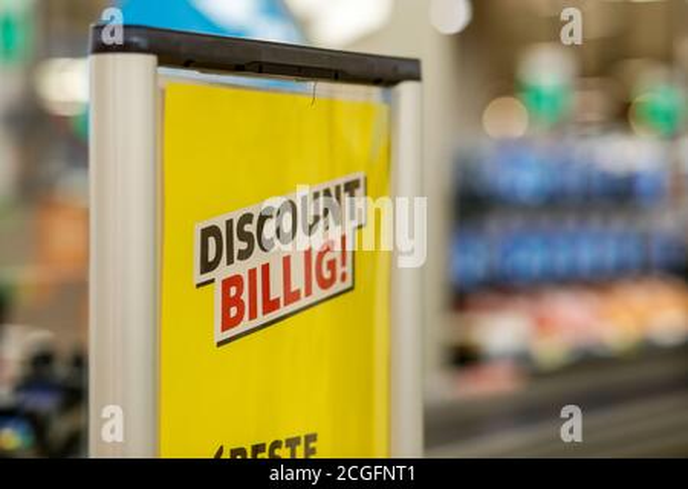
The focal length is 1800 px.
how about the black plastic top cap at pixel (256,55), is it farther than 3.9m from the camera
no

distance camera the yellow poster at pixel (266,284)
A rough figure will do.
2.1m

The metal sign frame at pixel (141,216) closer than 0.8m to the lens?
no

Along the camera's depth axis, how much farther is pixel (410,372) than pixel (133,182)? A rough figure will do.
0.3m

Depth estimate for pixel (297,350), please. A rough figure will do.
2.1m

